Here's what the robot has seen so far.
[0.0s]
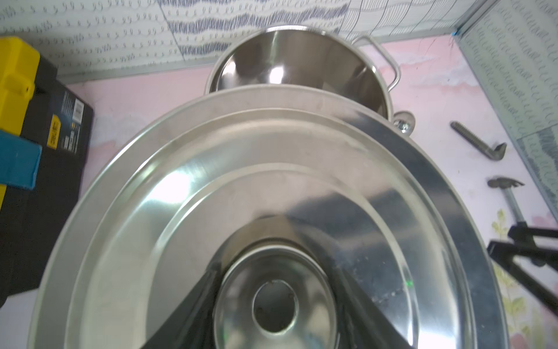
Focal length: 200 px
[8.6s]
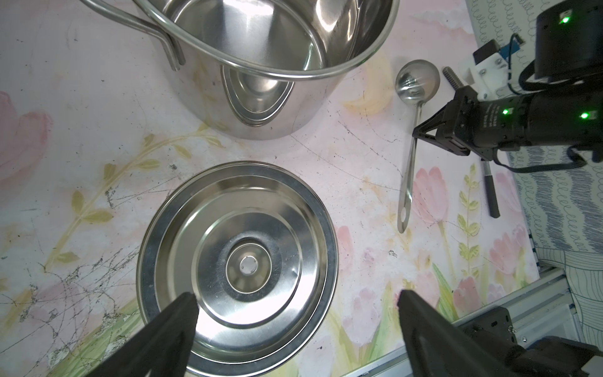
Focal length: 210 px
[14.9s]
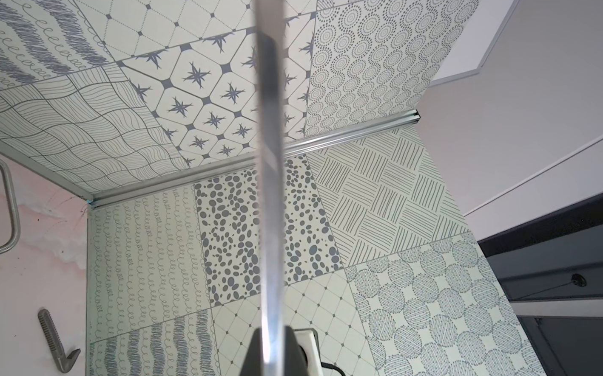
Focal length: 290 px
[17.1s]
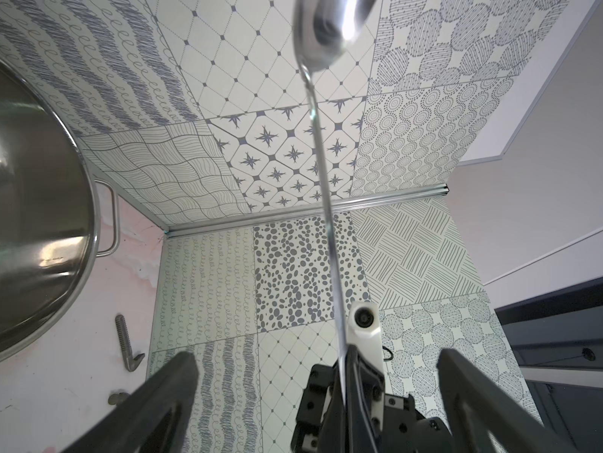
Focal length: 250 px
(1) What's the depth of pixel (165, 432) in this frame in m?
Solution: 0.085
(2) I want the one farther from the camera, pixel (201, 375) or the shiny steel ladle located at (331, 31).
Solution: pixel (201, 375)
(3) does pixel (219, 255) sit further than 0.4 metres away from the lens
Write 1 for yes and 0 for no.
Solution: 1
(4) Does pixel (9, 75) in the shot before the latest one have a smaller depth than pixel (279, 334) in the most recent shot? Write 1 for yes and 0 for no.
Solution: 1
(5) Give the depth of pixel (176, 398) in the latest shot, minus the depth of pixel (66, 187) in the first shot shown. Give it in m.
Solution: -0.262
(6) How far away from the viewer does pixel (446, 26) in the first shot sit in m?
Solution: 0.583
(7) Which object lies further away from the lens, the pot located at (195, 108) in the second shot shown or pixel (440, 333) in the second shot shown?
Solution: pot located at (195, 108) in the second shot shown
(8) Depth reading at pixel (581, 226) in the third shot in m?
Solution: 2.345
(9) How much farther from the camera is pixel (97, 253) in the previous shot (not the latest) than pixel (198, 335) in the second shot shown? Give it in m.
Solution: 0.464
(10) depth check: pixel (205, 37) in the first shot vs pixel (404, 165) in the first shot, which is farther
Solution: pixel (205, 37) in the first shot
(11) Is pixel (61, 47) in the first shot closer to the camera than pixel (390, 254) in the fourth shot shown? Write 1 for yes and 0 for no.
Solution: 1
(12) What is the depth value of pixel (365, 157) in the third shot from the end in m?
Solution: 0.371
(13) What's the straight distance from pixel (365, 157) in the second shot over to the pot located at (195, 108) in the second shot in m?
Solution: 0.272
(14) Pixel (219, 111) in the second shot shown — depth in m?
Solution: 0.245
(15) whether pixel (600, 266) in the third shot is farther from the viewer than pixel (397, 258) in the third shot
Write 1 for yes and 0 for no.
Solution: 1
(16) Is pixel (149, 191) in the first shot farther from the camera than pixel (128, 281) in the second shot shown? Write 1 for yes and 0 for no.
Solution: 0
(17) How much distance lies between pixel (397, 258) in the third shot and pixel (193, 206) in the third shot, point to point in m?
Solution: 0.554
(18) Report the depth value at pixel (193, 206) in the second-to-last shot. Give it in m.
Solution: 0.780
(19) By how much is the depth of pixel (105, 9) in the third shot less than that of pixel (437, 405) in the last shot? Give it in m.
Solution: 0.262
